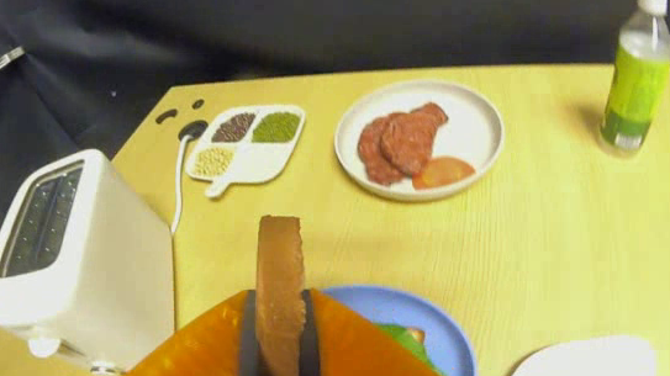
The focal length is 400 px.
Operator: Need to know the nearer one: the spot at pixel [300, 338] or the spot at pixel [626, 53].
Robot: spot at pixel [300, 338]
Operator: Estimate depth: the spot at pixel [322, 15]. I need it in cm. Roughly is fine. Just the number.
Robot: 57
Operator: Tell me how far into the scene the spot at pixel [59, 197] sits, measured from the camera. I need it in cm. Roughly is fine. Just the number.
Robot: 30
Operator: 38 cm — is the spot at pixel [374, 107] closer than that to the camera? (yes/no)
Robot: No
